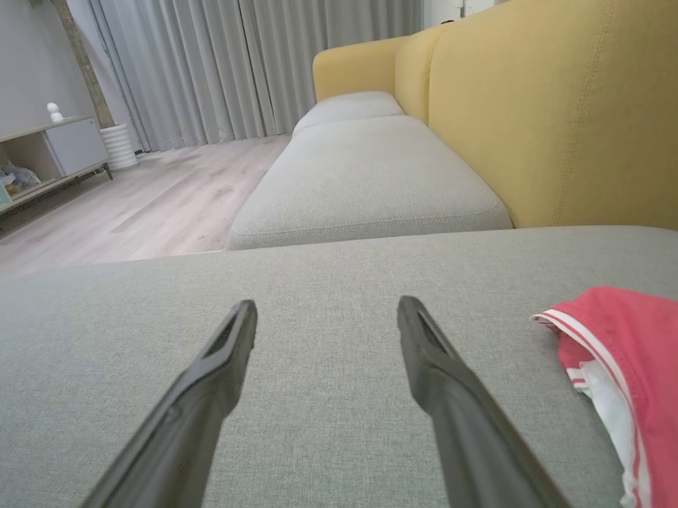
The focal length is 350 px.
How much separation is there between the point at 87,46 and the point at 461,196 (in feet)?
12.924

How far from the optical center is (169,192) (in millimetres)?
2268

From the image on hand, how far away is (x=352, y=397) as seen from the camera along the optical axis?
0.826 ft

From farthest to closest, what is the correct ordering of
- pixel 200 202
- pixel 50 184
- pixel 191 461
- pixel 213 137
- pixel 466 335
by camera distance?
1. pixel 213 137
2. pixel 50 184
3. pixel 200 202
4. pixel 466 335
5. pixel 191 461

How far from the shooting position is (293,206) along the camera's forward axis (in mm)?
716

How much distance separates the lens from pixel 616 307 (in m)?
0.250

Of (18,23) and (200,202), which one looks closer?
(200,202)

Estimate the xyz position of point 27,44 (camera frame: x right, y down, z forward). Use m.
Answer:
(-2.298, -1.559, 2.486)

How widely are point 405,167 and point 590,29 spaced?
401 mm

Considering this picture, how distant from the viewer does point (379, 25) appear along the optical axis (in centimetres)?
328.5

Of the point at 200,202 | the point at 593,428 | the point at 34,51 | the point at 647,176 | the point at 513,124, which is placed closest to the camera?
the point at 593,428

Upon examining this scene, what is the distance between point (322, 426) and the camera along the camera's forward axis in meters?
0.235

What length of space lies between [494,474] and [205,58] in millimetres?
4067

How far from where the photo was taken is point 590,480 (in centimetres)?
19.3

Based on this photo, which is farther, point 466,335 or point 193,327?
point 193,327

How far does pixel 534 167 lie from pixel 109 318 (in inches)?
26.93

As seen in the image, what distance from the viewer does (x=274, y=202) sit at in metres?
0.740

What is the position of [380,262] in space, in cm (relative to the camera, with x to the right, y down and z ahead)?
(4.9, 1.1, 42.2)

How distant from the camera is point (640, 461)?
177 millimetres

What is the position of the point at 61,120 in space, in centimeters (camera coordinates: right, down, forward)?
(-203.7, -98.7, 249.0)

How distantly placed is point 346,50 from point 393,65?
1.360 ft

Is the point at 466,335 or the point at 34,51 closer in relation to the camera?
the point at 466,335

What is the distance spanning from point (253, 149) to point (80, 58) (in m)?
1.509
